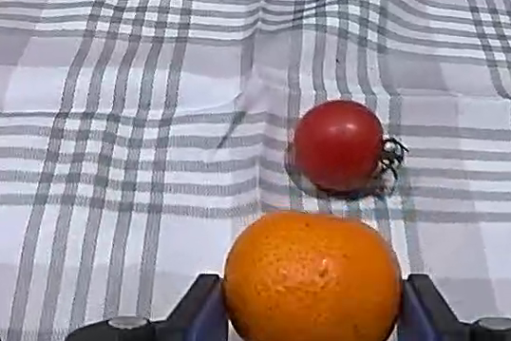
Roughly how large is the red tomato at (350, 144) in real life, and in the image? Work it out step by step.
True size ≈ 3.6 cm
Edges: (310, 186), (378, 117)
Size in the image = √((378 − 310)² + (186 − 117)²) = 97 px
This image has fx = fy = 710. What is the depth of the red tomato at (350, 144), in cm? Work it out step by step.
Depth = focal length × true size / size in the image = 710 × 3.6 / 97 = 26.4 cm
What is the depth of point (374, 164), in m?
0.26
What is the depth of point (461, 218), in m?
0.27
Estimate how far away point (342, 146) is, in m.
0.26
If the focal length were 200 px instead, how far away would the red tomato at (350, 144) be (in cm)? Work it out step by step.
Depth = focal length × true size / size in the image = 200 × 3.6 / 97 = 7.4 cm
